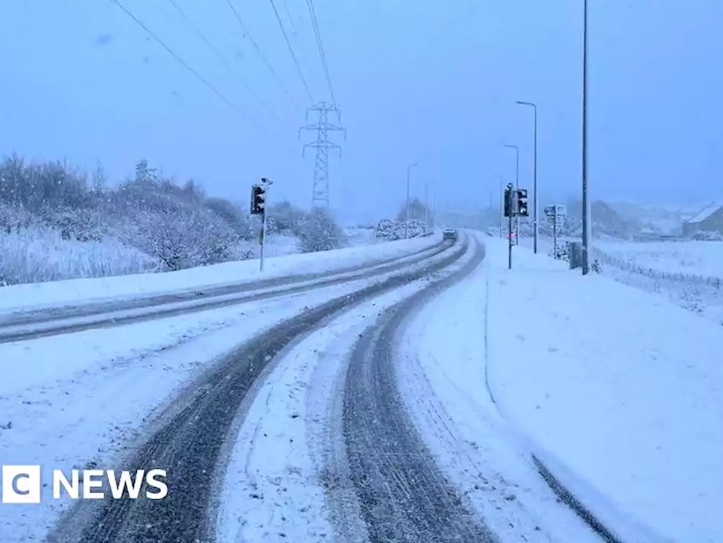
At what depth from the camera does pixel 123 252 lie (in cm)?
3424

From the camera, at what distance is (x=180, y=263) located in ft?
105

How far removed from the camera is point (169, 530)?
4.61 meters

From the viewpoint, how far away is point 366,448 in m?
6.50

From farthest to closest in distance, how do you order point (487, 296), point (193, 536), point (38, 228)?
point (38, 228) > point (487, 296) > point (193, 536)

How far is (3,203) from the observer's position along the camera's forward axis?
3926cm

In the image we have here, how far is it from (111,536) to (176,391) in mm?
3999

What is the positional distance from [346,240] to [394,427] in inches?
2309

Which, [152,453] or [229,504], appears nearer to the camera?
[229,504]

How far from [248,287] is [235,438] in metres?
14.8

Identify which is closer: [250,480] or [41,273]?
[250,480]

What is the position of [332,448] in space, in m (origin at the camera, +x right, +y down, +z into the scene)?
(-0.25, 1.54, 6.44)

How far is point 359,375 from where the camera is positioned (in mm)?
9688

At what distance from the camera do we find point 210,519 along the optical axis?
4768 mm

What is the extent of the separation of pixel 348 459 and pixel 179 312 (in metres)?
9.72

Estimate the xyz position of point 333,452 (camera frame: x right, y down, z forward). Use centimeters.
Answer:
(-24, 155, 632)

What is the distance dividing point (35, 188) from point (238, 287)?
29.9 metres

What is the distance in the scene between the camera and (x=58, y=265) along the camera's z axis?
82.2 feet

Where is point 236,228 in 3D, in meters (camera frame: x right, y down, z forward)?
(-9.33, -3.24, 55.32)

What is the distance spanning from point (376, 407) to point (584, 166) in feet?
62.9

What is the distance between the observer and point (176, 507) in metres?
4.98

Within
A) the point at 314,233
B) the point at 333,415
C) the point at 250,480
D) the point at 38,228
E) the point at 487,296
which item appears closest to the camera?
the point at 250,480

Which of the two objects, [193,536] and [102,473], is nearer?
[193,536]
